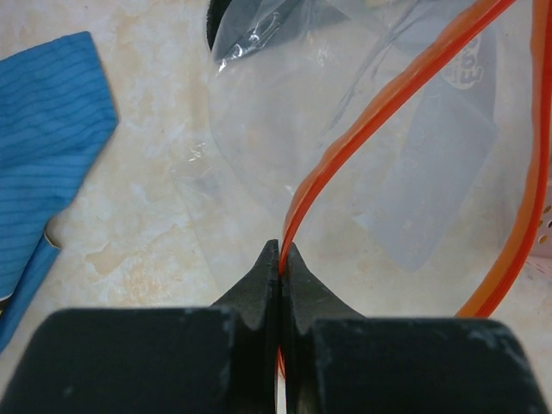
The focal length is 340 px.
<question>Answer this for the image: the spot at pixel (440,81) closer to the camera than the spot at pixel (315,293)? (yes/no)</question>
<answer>no</answer>
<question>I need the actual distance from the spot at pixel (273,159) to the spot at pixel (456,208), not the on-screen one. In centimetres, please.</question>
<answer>19 cm</answer>
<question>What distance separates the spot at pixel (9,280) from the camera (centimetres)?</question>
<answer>32 cm</answer>
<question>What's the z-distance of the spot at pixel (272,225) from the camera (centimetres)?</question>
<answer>34 cm</answer>
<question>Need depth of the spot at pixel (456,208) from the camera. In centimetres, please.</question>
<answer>33 cm</answer>
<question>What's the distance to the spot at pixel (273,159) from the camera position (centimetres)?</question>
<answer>34 cm</answer>
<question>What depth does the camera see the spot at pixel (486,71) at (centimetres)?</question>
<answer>34 cm</answer>
